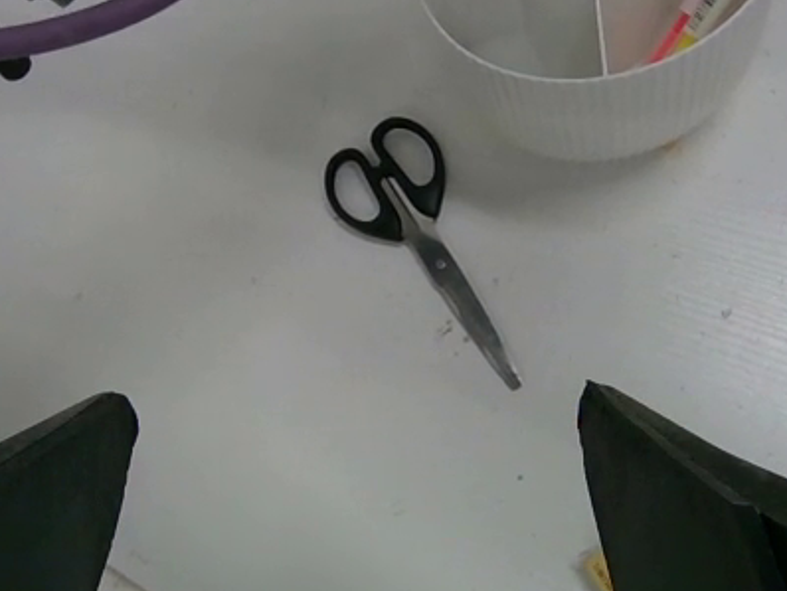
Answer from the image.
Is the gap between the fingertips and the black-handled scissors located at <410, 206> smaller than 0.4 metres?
yep
